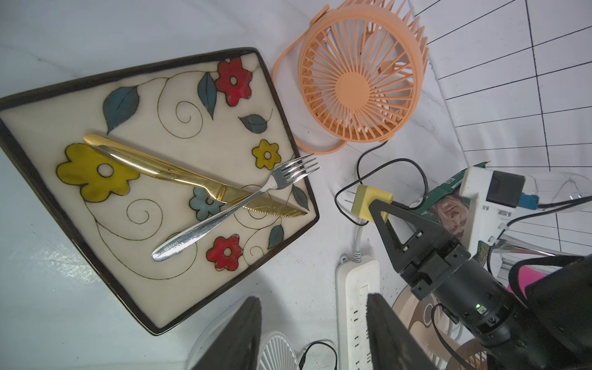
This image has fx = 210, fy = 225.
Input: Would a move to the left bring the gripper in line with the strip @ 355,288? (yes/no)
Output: no
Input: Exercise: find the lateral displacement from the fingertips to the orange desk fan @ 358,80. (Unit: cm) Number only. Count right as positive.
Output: 5.6
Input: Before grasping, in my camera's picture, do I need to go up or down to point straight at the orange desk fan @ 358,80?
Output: up
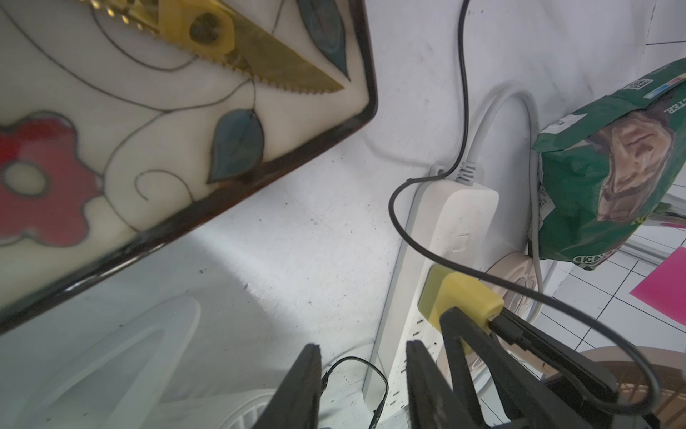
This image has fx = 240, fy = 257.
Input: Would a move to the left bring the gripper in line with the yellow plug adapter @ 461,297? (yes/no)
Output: no
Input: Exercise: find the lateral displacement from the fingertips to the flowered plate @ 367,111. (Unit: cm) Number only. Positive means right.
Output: 1.0
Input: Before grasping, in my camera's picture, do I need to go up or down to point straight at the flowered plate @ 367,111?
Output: up
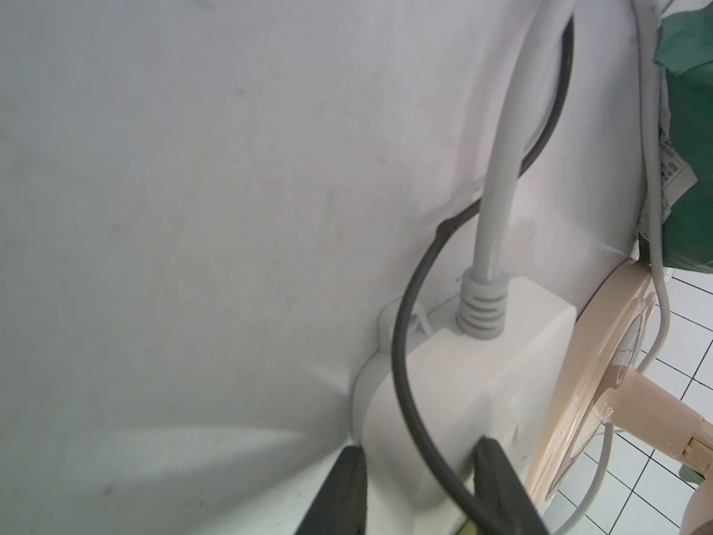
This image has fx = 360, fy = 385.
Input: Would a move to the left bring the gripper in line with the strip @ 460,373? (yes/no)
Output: no
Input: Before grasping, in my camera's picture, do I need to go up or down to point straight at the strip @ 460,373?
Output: up
